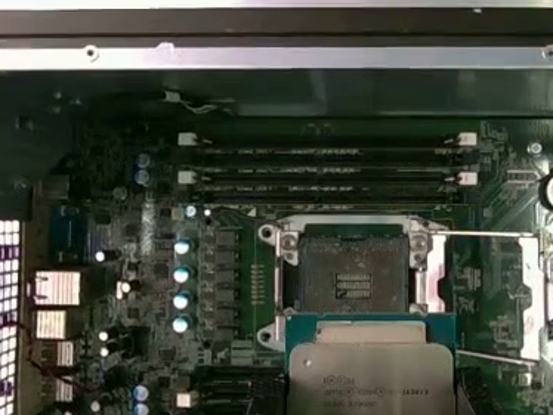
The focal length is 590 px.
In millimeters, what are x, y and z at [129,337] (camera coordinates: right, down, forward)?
(-77, 68, 324)

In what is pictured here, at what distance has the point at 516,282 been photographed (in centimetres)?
30.7

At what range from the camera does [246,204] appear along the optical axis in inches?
12.78

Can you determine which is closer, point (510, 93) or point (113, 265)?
point (510, 93)

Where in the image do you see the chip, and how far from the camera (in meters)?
(373, 411), 0.152 meters

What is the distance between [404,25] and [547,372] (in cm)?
22.6

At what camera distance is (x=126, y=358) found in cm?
32.6

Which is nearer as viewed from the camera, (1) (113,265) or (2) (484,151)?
(2) (484,151)

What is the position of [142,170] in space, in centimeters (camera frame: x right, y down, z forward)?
(-7.2, -2.1, 32.8)

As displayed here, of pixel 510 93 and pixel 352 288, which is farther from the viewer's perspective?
pixel 352 288

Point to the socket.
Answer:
(349, 276)

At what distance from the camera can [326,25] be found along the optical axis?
0.559 feet

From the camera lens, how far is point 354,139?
0.316 metres

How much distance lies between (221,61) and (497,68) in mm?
82

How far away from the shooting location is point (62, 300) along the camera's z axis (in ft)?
1.008

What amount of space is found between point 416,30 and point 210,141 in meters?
0.176

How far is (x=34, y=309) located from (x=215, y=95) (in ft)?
0.460

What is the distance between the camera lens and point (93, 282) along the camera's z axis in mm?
323

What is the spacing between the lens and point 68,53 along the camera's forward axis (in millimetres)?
181
